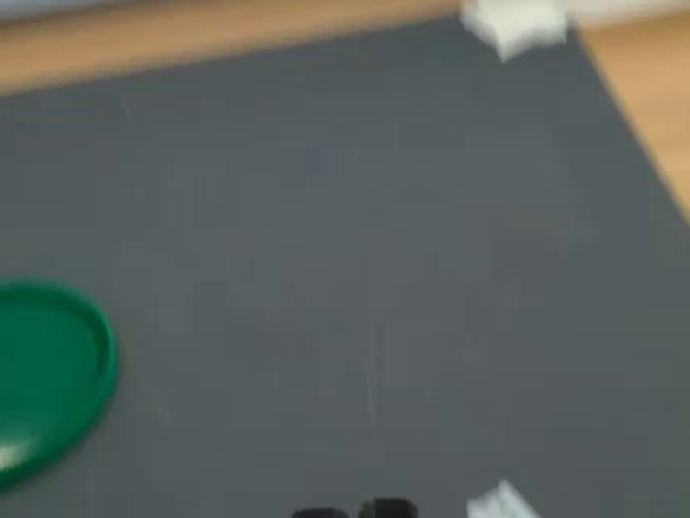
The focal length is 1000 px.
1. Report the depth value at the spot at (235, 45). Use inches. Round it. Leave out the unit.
19
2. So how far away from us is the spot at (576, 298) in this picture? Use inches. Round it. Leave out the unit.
13
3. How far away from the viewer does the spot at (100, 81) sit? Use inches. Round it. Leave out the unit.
18
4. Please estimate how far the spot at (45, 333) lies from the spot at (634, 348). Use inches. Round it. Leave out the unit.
8
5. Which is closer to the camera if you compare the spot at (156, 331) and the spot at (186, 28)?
spot at (156, 331)
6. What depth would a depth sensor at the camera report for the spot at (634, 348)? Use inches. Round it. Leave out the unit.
12
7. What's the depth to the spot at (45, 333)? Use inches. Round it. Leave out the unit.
13
